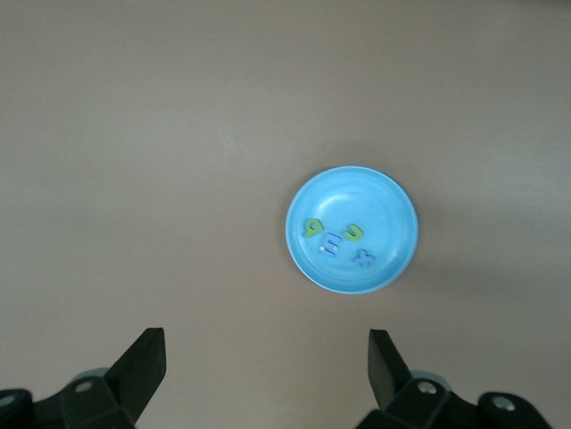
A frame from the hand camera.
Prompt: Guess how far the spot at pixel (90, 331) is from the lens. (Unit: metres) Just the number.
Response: 0.647

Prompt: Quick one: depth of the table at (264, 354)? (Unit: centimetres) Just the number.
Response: 60.7

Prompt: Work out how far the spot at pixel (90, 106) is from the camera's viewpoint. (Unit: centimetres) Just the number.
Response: 59.6

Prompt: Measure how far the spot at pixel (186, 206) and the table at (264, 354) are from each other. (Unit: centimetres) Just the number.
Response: 29.1

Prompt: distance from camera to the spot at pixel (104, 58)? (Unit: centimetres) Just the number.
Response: 58.2

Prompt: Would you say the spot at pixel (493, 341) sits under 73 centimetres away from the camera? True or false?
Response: true

